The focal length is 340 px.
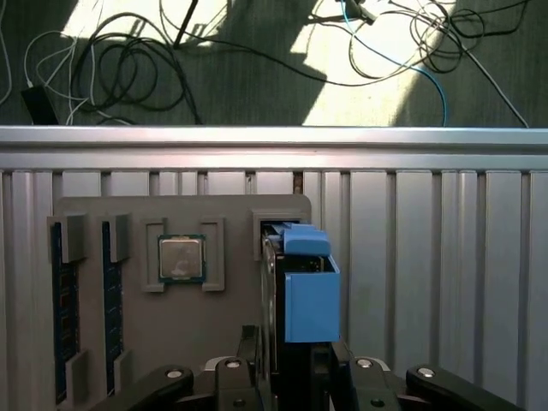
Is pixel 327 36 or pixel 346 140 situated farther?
pixel 327 36

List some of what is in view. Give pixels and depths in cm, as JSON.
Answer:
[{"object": "processor", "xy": [181, 259], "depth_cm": 26.2}, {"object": "ribbed tabletop", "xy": [429, 282], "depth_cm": 29.2}, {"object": "memory sticks", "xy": [59, 326], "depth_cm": 24.6}, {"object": "grey tray", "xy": [129, 342], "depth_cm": 27.5}, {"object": "upright disk", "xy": [310, 300], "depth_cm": 12.1}]

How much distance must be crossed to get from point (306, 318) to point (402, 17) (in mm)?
1286

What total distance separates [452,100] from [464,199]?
1028 mm

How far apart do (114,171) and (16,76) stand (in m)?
1.151

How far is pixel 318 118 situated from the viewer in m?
1.128

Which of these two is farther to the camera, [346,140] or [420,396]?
[346,140]

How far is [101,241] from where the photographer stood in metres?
0.246

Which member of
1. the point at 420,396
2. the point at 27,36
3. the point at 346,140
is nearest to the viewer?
the point at 420,396

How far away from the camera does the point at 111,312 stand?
0.834 feet

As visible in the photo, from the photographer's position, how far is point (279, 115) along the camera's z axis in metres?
1.122

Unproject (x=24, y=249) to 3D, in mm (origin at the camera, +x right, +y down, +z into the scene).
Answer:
(-207, 33, 278)

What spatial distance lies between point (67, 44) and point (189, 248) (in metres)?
1.180

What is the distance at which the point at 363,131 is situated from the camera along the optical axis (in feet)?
0.937

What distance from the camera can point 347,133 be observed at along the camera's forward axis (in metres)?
0.285

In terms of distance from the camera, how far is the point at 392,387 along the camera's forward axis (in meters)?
0.100

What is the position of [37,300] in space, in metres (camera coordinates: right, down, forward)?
(-0.198, 0.076, 0.279)

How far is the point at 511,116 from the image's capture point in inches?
45.42
